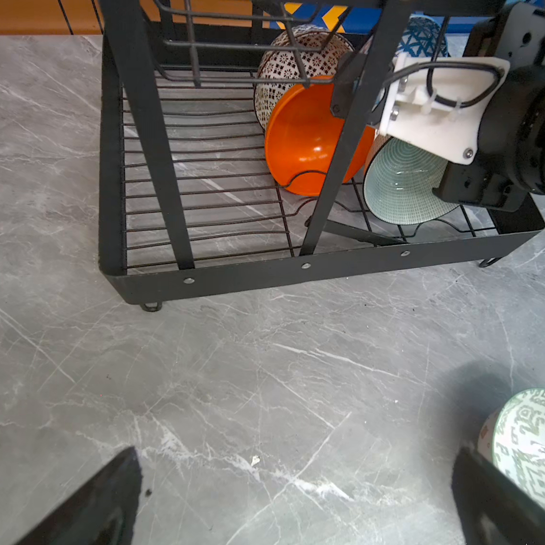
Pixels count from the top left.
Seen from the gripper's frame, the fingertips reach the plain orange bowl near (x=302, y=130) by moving 0.8 cm to the right, 6.9 cm up and 29.3 cm forward.
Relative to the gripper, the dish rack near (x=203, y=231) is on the left.
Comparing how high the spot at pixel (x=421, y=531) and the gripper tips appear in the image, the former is lower.
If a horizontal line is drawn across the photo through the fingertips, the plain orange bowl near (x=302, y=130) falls above it.
